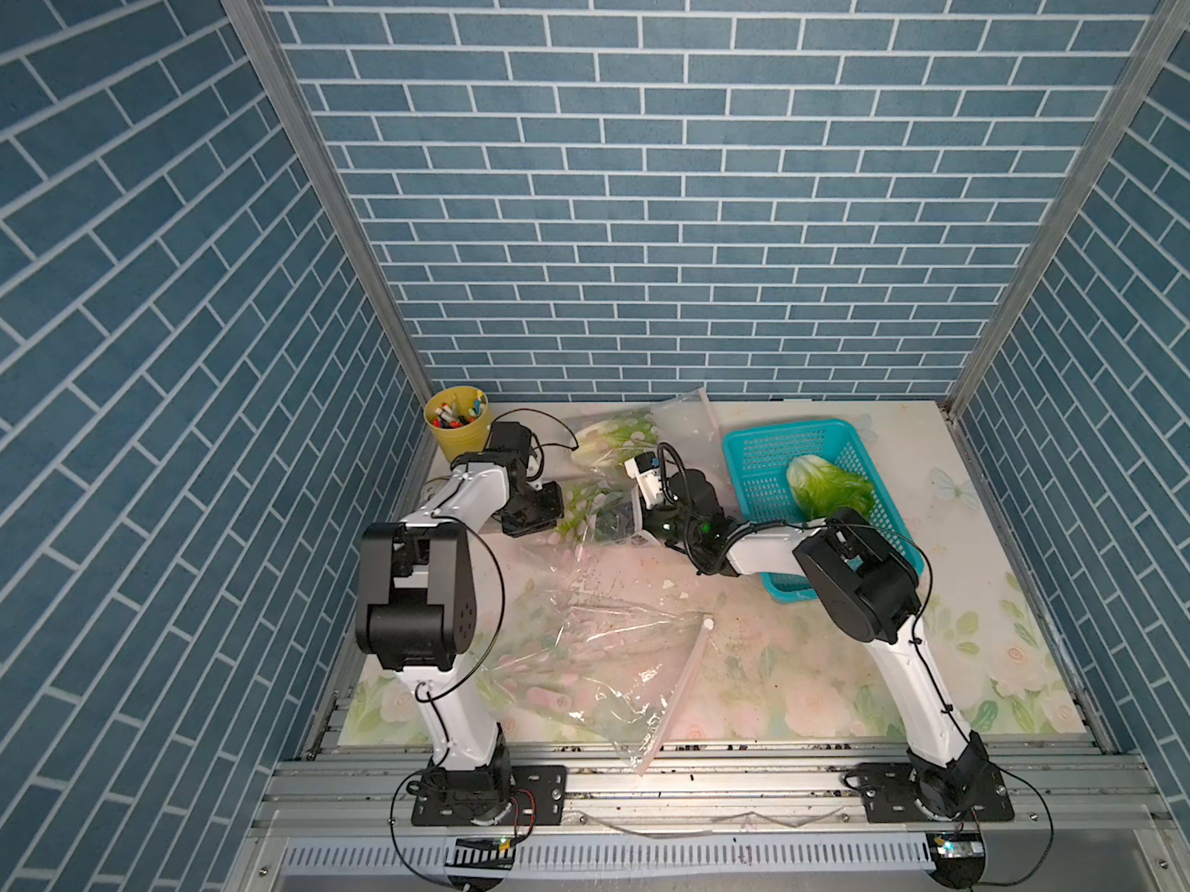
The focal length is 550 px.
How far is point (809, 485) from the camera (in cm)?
100.0
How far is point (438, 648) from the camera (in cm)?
51.2
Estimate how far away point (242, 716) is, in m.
0.71
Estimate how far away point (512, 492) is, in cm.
73.4
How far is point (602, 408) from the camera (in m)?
1.24
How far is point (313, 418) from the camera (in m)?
0.86
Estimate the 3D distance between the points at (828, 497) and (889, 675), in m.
0.38
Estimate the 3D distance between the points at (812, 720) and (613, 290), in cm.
81.4
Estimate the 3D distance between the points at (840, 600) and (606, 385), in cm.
79.6
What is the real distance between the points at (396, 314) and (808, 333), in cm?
82.3
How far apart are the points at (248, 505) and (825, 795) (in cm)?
87.6
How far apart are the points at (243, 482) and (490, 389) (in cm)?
57.7
